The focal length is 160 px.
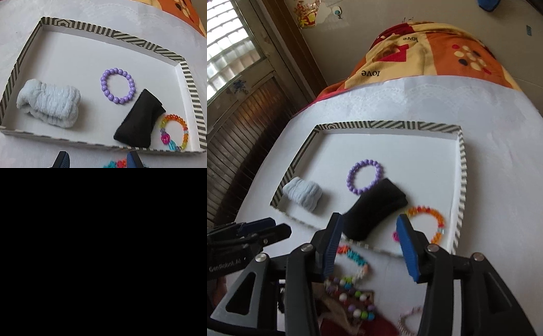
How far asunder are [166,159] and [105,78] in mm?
170

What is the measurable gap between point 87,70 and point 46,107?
118mm

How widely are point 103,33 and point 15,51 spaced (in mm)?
176

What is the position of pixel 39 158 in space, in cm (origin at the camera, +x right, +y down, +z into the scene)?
(-8.2, 9.2, 16.8)

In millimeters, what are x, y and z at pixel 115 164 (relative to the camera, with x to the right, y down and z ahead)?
(16, 106, 187)

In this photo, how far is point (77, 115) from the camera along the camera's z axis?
18.8 centimetres

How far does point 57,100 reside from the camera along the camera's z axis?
0.180 m

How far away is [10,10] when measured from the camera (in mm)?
296

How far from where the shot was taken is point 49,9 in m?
0.316

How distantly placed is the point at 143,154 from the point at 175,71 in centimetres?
23.9

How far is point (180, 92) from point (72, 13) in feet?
0.986

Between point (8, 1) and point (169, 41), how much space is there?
16.93 inches

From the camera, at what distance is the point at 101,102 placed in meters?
0.243

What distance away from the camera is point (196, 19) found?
52.7 cm

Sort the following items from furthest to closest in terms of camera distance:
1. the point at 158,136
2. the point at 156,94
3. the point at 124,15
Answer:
the point at 124,15
the point at 156,94
the point at 158,136

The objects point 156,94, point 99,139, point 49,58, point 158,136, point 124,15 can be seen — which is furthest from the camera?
point 124,15

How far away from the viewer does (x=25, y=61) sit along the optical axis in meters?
0.231

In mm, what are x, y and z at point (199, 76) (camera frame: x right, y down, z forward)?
(281, -36, 398)

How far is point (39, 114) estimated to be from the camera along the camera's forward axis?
18.4 cm

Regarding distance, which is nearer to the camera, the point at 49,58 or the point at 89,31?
the point at 49,58

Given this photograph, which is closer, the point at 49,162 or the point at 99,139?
the point at 49,162

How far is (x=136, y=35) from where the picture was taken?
351 millimetres

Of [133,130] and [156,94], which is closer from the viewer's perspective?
[133,130]
